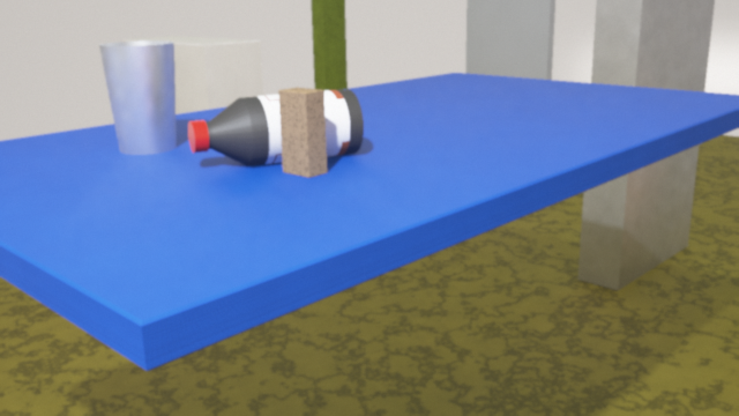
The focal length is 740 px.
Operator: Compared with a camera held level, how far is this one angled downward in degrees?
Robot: Approximately 17°
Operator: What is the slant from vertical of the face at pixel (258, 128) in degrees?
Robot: Approximately 14°
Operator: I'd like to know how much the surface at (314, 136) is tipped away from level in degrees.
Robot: Approximately 90°
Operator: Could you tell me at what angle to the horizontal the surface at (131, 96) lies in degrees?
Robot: Approximately 86°
